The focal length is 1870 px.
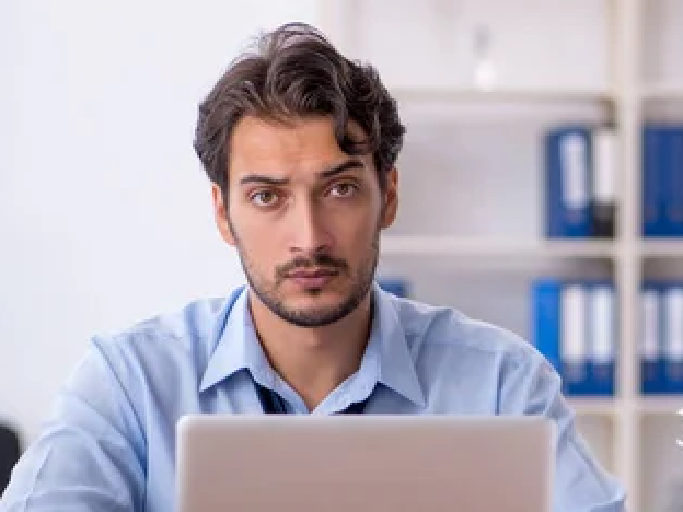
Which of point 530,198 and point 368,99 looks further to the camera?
point 530,198

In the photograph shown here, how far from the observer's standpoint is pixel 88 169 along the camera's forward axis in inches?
200

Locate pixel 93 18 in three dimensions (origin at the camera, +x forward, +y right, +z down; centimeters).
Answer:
(511, -67, -64)

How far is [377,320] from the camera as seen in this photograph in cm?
258

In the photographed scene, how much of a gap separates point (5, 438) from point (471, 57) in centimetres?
162

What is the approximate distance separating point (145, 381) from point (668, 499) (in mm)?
2853

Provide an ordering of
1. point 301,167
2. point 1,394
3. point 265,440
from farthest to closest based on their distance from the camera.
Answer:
point 1,394 → point 301,167 → point 265,440

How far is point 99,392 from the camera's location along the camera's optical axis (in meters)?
2.49

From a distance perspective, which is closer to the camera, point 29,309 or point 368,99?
point 368,99

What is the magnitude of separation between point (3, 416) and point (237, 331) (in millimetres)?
2657

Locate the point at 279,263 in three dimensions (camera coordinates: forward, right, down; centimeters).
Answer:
(250, -8, 1)

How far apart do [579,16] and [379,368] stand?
279cm

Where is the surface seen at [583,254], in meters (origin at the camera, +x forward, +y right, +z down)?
(4.96, 0.65, 0.00)

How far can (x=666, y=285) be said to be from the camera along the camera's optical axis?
4.85 m

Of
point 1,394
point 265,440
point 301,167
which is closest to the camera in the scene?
point 265,440

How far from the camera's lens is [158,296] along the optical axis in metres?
5.07

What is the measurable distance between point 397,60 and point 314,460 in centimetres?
337

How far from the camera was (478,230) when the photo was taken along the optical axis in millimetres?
5120

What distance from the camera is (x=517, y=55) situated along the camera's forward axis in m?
5.14

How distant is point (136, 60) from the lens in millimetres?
5101

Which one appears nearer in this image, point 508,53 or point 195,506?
point 195,506

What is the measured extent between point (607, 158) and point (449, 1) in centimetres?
68

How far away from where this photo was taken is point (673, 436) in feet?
16.8
